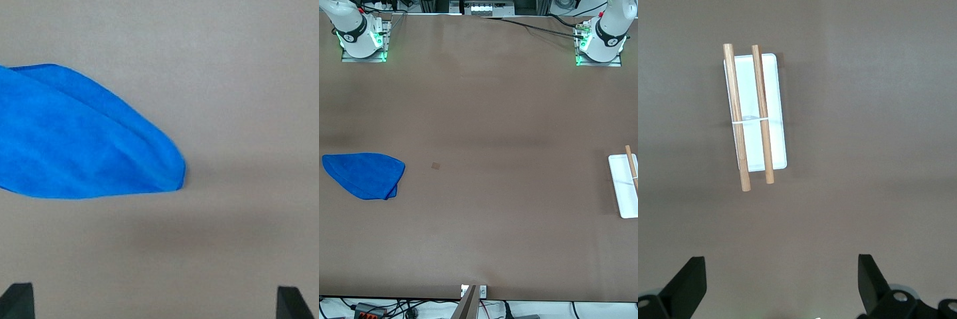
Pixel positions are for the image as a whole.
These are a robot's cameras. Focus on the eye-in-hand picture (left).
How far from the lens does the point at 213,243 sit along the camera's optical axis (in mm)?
587

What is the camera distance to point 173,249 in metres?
0.590

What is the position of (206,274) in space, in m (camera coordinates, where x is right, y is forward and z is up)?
(0.068, 0.594, -0.165)

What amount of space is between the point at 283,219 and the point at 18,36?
44.0 centimetres

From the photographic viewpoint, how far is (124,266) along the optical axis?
0.597 meters

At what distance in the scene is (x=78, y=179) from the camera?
572mm

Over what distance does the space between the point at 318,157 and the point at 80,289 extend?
0.386 metres

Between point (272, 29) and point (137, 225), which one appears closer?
point (272, 29)

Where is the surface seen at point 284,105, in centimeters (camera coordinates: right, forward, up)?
(17.2, 55.4, 7.5)

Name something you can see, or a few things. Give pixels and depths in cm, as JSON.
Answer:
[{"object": "towel", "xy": [61, 142], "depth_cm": 55.9}]

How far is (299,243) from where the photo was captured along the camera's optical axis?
58.2 centimetres

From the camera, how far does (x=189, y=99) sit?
1.830ft

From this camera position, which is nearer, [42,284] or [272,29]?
[272,29]

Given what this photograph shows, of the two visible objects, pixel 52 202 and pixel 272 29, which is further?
pixel 52 202

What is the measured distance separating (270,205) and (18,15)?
0.428 metres

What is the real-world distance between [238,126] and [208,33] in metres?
0.131

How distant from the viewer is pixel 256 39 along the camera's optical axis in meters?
0.542

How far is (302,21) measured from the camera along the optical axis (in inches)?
21.11
